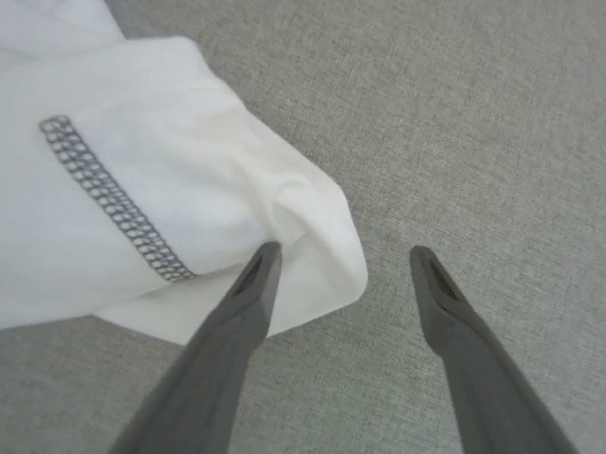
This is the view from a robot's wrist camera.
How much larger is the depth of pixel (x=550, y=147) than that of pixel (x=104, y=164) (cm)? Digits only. 3.6
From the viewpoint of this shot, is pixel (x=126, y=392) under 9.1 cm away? Nope
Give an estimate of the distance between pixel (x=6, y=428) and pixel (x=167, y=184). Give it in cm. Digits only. 10.1
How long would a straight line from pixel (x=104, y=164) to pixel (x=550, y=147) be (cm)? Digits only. 17.6
